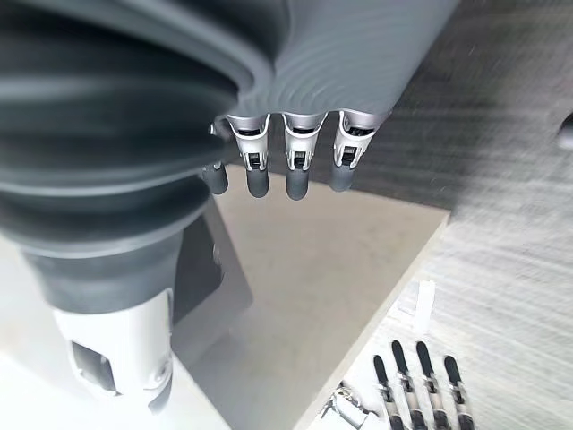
<question>i need the depth for point <114, 387>
Measure in mm. A rough figure will do. Leave out the unit.</question>
<answer>74</answer>
<question>Point <408, 266> to point <514, 404>, how far in mm? A rough figure will do. Leave out the unit.</question>
<answer>752</answer>
<question>Please tell me the depth of point <514, 404> as seen from the camera. Measure in mm. A rough figure will do. Leave out the unit.</question>
<answer>882</answer>
<question>Say which is more distant from the camera: point <294, 79> or point <309, 320>.</question>
<answer>point <309, 320></answer>
<question>Give me the depth of point <517, 181>. Measure in mm. A rough figure will do. Leave out the unit.</question>
<answer>550</answer>
